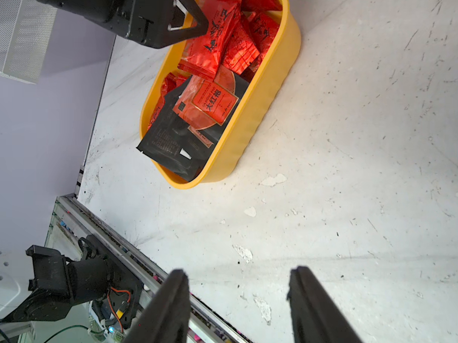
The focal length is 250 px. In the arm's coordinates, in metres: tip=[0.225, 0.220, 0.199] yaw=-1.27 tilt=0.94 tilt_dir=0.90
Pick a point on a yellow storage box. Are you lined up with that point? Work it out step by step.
Yellow storage box: pixel (280, 58)
Going straight down, the gripper lands at: (358, 240)
Error right in the picture ~ -0.048 m
Error up in the picture ~ 0.170 m
Picture right, in the arm's axes = (cos(yaw), sin(yaw)) = (cos(-1.27), sin(-1.27)) = (0.296, -0.955)
Picture up, in the arm's axes = (-sin(yaw), cos(yaw)) = (0.955, 0.296)
Move = error right * picture right + error up * picture up = -0.048 * (0.296, -0.955) + 0.170 * (0.955, 0.296) = (0.148, 0.096) m
Target = tip + move = (0.225, 0.220) + (0.148, 0.096) = (0.373, 0.316) m
Distance to move = sqrt(0.148**2 + 0.096**2) = 0.176 m
Lined up (within 0.02 m)? 0.176 >= 0.02, so no
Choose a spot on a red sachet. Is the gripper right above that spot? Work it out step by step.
Red sachet: pixel (257, 1)
Going straight down, the gripper lands at: (358, 240)
Error right in the picture ~ -0.074 m
Error up in the picture ~ 0.249 m
Picture right, in the arm's axes = (cos(yaw), sin(yaw)) = (cos(-1.27), sin(-1.27)) = (0.296, -0.955)
Picture up, in the arm's axes = (-sin(yaw), cos(yaw)) = (0.955, 0.296)
Move = error right * picture right + error up * picture up = -0.074 * (0.296, -0.955) + 0.249 * (0.955, 0.296) = (0.216, 0.144) m
Target = tip + move = (0.225, 0.220) + (0.216, 0.144) = (0.441, 0.364) m
Distance to move = sqrt(0.216**2 + 0.144**2) = 0.260 m
Lined up (within 0.02 m)? 0.260 >= 0.02, so no
